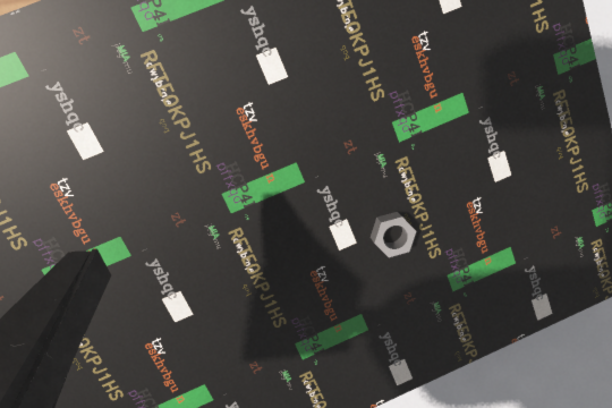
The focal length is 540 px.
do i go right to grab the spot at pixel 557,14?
yes
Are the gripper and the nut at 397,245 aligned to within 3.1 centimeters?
no
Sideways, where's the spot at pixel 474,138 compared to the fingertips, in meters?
right: 0.035 meters
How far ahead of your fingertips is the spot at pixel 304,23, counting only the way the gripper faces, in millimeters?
87 millimeters
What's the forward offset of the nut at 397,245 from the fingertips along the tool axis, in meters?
0.055 meters
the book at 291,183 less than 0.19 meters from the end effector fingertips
yes
